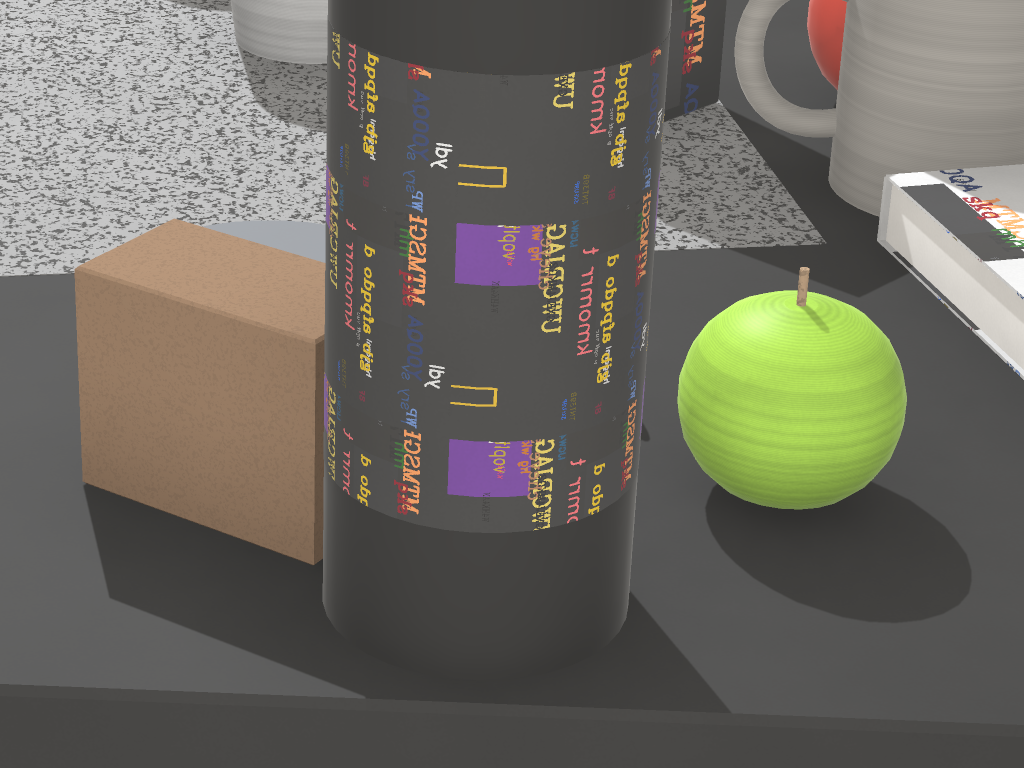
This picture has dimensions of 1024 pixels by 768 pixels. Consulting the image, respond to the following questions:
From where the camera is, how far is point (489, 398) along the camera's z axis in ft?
1.84

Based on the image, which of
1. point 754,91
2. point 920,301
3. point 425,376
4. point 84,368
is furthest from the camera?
point 754,91

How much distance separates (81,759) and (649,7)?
0.22 m

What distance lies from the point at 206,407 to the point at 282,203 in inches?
8.75

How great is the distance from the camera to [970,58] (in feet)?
2.71

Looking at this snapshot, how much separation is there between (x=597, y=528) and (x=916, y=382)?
0.19 m

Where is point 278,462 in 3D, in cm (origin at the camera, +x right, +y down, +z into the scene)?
(-5.8, 2.0, 63.0)

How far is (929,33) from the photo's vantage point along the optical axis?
825 millimetres

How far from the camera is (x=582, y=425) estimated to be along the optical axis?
0.57m

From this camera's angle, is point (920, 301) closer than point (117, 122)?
Yes

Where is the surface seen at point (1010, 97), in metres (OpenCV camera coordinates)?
(0.164, -0.094, 0.833)

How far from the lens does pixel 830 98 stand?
3.165 ft

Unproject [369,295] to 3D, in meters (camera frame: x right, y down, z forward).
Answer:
(-0.032, -0.020, 0.562)

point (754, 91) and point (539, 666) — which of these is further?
point (754, 91)

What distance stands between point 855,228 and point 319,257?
184 mm

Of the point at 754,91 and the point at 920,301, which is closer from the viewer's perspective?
the point at 920,301

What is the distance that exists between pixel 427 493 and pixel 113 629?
9.0 centimetres

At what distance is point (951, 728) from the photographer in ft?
1.92

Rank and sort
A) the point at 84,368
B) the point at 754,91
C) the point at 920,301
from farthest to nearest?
the point at 754,91 → the point at 920,301 → the point at 84,368

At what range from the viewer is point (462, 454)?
0.57 meters

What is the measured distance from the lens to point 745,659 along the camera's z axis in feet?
1.99

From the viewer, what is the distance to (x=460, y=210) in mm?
542

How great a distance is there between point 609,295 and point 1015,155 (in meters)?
0.32
